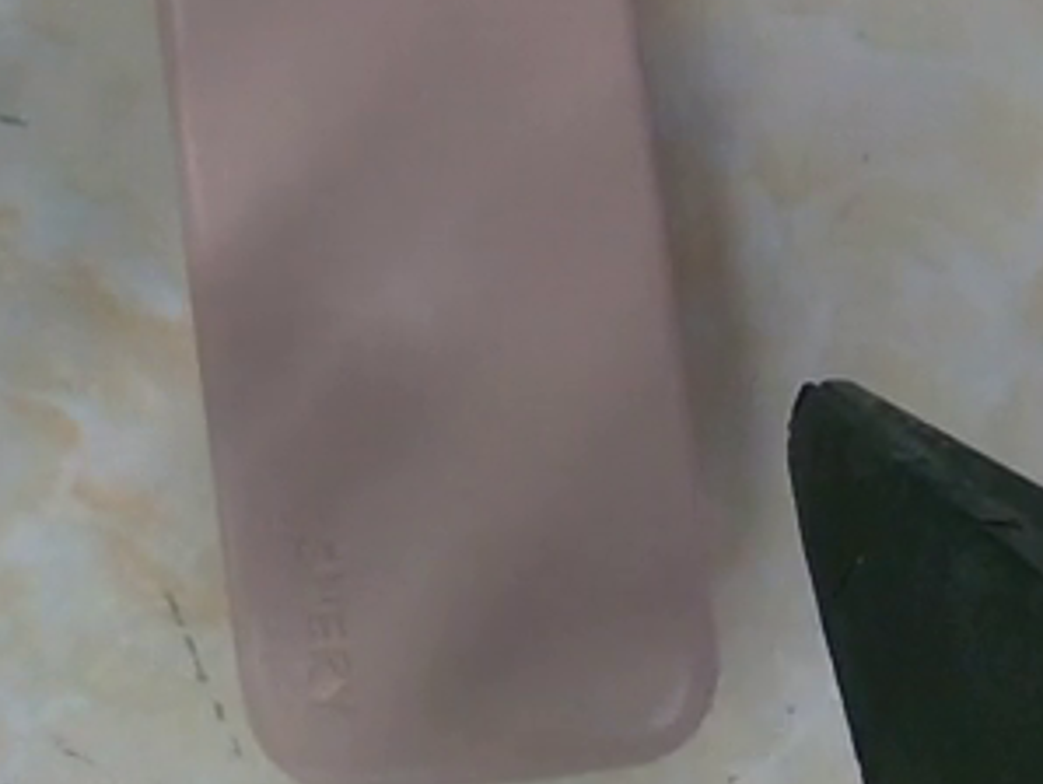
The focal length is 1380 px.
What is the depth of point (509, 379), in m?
0.19
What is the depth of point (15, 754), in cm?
22.8
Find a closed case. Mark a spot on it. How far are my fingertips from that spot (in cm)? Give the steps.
Where the fingertips would meet: pixel (385, 394), depth ≈ 14.9 cm
Closed case: pixel (414, 201), depth ≈ 19.5 cm
Forward = object depth − fingertip depth = 19.5 − 14.9 = 4.6 cm
Right of the fingertips ≈ 0.3 cm
Down from the fingertips ≈ -2.1 cm
Distance = √(forward² + right² + down²) = √(4.6² + 0.3² + (-2.1)²) = 5.1 cm
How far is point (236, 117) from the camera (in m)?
0.20
